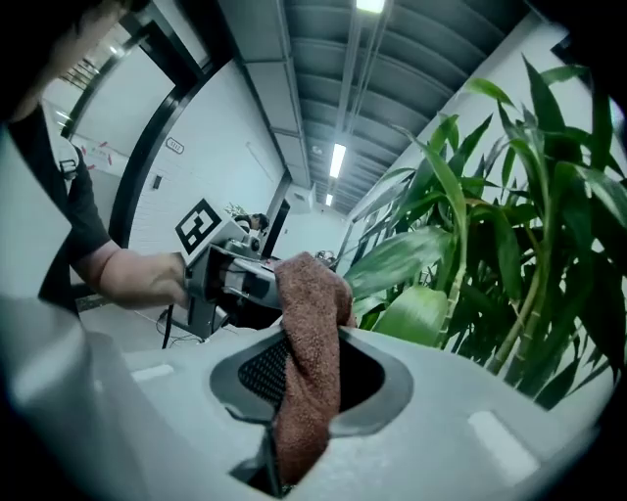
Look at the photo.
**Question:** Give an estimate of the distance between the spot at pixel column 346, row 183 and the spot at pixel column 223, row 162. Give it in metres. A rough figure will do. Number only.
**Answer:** 3.02

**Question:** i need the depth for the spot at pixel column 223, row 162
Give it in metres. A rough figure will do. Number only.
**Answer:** 1.97

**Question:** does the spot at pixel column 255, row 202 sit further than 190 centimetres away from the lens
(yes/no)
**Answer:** yes

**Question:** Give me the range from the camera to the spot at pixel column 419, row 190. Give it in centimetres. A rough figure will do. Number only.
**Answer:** 21

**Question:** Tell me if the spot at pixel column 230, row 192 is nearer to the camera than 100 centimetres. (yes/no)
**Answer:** no

